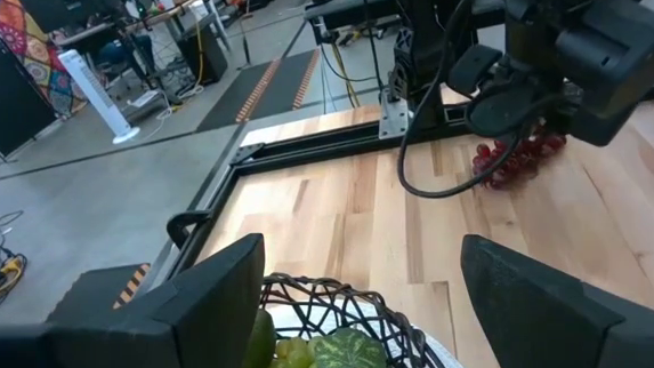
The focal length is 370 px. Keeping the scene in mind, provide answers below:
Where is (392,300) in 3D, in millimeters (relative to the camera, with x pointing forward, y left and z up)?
(394, -70, -124)

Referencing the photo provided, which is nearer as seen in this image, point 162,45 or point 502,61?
point 502,61

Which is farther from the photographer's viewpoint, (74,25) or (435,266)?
(74,25)

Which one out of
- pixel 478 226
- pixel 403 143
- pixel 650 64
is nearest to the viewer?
pixel 650 64

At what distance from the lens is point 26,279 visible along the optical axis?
2.370 metres

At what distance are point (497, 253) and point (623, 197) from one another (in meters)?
0.424

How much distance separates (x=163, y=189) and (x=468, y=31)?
7.881 feet

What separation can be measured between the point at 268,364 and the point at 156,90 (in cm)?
455.4

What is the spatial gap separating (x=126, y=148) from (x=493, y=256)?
4.098m

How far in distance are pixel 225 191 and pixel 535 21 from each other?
1.726 feet

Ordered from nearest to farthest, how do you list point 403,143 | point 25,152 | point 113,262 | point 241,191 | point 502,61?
point 502,61 < point 403,143 < point 241,191 < point 113,262 < point 25,152

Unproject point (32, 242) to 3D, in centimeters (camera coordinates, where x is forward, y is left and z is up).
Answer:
(272.8, 217.9, -43.5)

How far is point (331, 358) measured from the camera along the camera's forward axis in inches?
10.21

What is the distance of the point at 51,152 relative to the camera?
419.4 centimetres

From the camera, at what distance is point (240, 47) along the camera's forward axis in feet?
15.666

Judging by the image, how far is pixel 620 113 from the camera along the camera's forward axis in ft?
1.061

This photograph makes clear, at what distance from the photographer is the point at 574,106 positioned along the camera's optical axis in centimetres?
36.2

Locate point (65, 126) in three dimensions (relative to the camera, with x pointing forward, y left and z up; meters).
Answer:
(4.861, 3.442, 0.759)

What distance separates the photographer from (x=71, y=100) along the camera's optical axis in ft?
15.727

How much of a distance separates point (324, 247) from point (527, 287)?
0.421 meters

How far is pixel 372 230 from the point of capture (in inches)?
19.15

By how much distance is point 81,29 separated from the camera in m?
3.676

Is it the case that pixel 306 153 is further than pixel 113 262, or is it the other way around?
pixel 113 262
